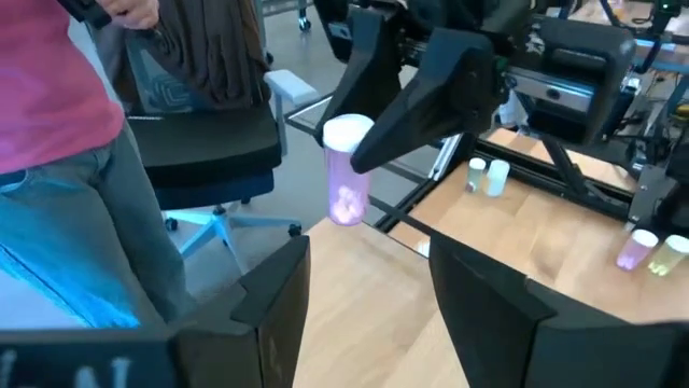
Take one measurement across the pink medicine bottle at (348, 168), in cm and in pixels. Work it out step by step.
Physical size ≈ 6.5 cm
Opposite edges: (348, 114), (348, 225)
Size in pixels = 225 - 114 = 111 px
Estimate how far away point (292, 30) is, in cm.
430.2
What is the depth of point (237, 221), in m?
1.59
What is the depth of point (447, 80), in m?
0.17
